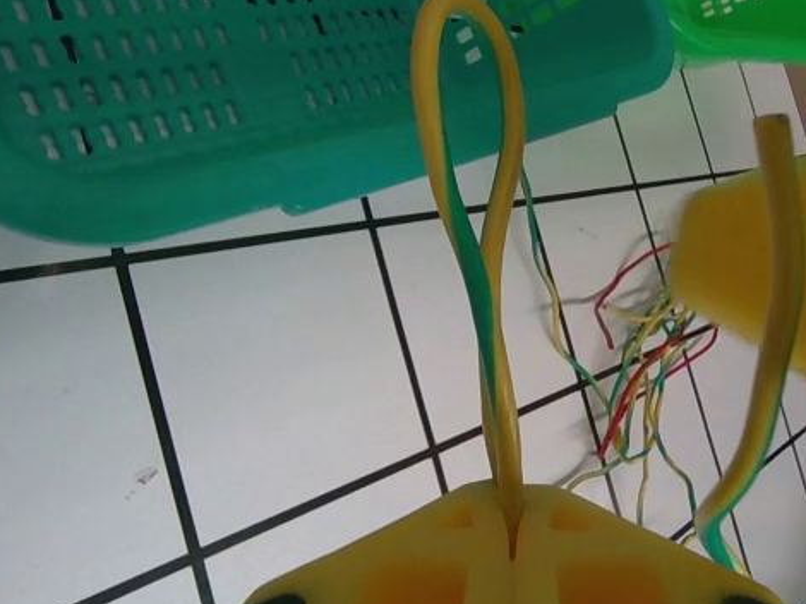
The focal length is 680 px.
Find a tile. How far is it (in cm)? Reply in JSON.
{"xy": [66, 508], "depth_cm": 19.8}
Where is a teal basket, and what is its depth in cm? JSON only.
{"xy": [184, 28], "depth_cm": 25.1}
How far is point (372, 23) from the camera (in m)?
0.31
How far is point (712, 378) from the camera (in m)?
0.44
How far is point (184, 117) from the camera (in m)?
0.25
